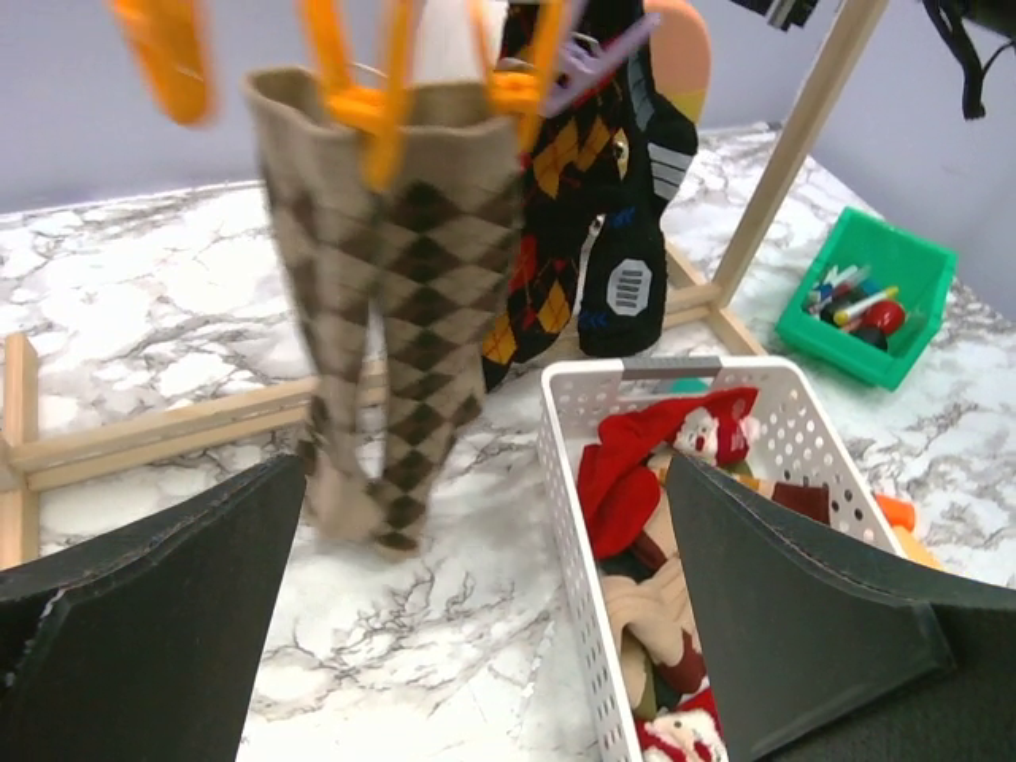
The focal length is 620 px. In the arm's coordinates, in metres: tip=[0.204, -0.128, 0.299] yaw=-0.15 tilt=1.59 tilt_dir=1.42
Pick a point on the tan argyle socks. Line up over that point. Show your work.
Tan argyle socks: pixel (405, 286)
Going straight down, the gripper lands at: (432, 738)
Error right in the image ~ -0.030 m
Error up in the image ~ 0.115 m
Image right, in the arm's axes = (cos(yaw), sin(yaw)) = (cos(-0.15), sin(-0.15)) = (0.989, -0.149)
Image up, in the arm's axes = (-sin(yaw), cos(yaw)) = (0.149, 0.989)
Move = error right * image right + error up * image up = -0.030 * (0.989, -0.149) + 0.115 * (0.149, 0.989) = (-0.013, 0.118) m
Goal = tip + move = (0.204, -0.128) + (-0.013, 0.118) = (0.191, -0.010) m
Distance to move = sqrt((-0.013)**2 + 0.118**2) = 0.119 m
Lined up to begin with (within 0.02 m)? 0.119 >= 0.02, so no
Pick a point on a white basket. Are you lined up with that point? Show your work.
White basket: pixel (572, 526)
Going straight down, the gripper lands at: (432, 738)
Error right in the image ~ 0.079 m
Error up in the image ~ 0.113 m
Image right, in the arm's axes = (cos(yaw), sin(yaw)) = (cos(-0.15), sin(-0.15)) = (0.989, -0.149)
Image up, in the arm's axes = (-sin(yaw), cos(yaw)) = (0.149, 0.989)
Move = error right * image right + error up * image up = 0.079 * (0.989, -0.149) + 0.113 * (0.149, 0.989) = (0.095, 0.100) m
Goal = tip + move = (0.204, -0.128) + (0.095, 0.100) = (0.299, -0.028) m
Distance to move = sqrt(0.095**2 + 0.100**2) = 0.138 m
Lined up (within 0.02 m)? 0.138 >= 0.02, so no
